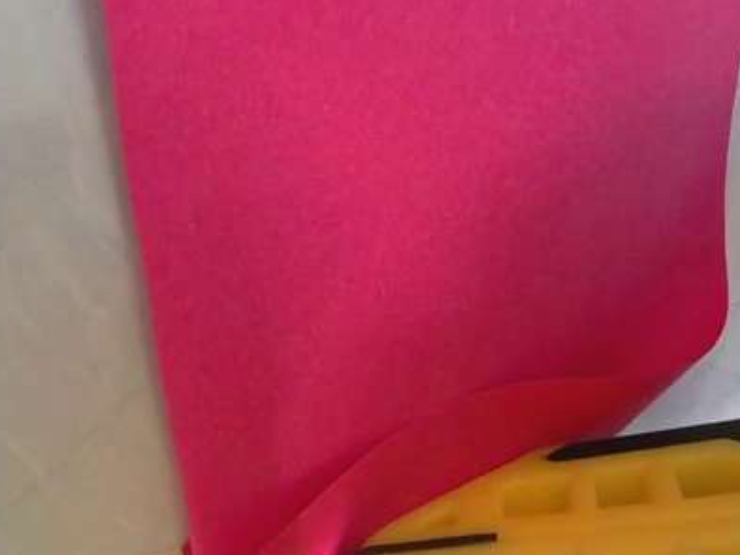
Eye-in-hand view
How far away from the viewer does the surface at (360, 505) sit?
Answer:
In camera coordinates, the surface at (360, 505) has a depth of 4.0 inches.
How far away from the viewer does the surface at (413, 260) sit?
Answer:
In camera coordinates, the surface at (413, 260) has a depth of 3.7 inches.
How far away from the viewer does the surface at (403, 444) sit?
Answer:
In camera coordinates, the surface at (403, 444) has a depth of 4.1 inches.
How far away from the viewer does the surface at (253, 320) sit?
Answer:
In camera coordinates, the surface at (253, 320) has a depth of 3.2 inches.
How far away from the viewer does the surface at (735, 288) sit?
Answer:
In camera coordinates, the surface at (735, 288) has a depth of 5.7 inches.
How far away from the viewer does the surface at (343, 264) sit?
Answer:
In camera coordinates, the surface at (343, 264) has a depth of 3.4 inches.
In this picture, how far from the camera is the surface at (273, 429)?
Answer:
The depth of the surface at (273, 429) is 3.5 inches.
From the surface at (735, 288), how far is the surface at (273, 429)?
Answer:
From the surface at (735, 288) to the surface at (273, 429) it is 3.9 inches.
